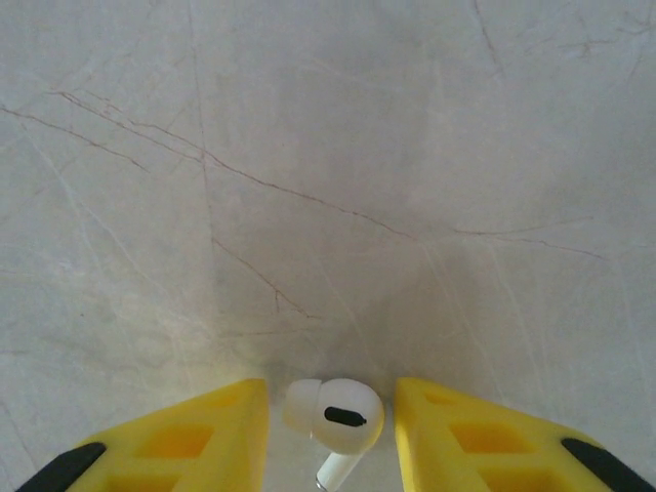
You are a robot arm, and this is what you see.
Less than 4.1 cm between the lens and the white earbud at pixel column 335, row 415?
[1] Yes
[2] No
2
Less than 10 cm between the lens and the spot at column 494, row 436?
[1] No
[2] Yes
2
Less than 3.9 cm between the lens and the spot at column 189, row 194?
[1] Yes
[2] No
2
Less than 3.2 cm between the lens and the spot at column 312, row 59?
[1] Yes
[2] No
2
